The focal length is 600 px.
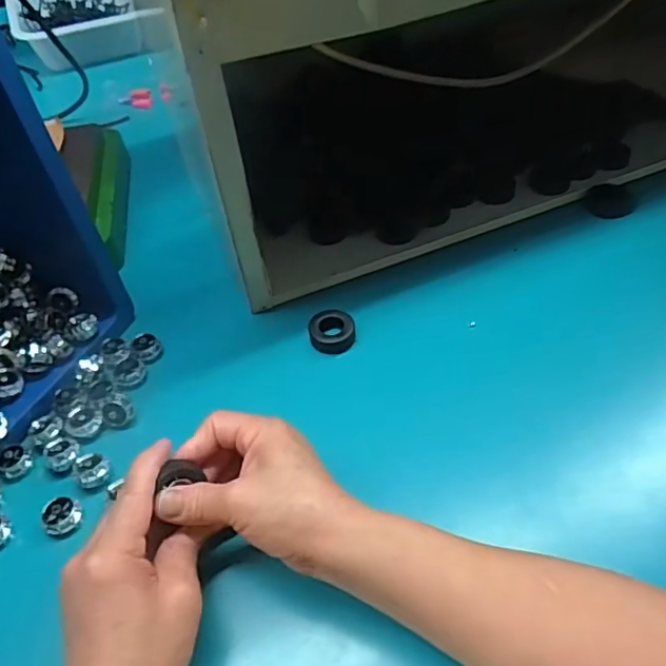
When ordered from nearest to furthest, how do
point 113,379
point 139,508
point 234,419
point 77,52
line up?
point 139,508
point 234,419
point 113,379
point 77,52

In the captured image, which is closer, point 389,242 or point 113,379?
point 113,379

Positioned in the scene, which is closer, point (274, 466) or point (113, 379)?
point (274, 466)

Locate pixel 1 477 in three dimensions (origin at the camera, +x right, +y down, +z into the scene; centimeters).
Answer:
(-23.6, 10.3, 42.7)

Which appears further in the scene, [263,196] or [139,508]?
[263,196]

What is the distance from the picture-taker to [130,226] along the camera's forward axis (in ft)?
2.084

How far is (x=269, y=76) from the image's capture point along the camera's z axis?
741 mm

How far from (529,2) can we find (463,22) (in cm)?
8.7

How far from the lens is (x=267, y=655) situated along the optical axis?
0.339 meters

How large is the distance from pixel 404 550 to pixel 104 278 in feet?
1.112

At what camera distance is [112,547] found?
30.3cm

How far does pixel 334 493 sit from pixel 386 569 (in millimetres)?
49

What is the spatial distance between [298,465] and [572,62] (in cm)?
53.7

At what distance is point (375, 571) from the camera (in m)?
0.300

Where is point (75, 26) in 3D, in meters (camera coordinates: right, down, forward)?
(-0.369, -0.439, 0.858)

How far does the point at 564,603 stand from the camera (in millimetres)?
280

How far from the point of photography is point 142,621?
0.968ft

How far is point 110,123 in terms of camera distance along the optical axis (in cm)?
80.1

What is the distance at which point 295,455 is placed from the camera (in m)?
0.340

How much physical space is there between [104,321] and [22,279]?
8.2 centimetres

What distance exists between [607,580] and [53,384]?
1.334ft

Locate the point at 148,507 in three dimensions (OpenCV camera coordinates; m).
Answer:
(-0.101, 0.096, 0.329)

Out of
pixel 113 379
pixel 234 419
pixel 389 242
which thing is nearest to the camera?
pixel 234 419
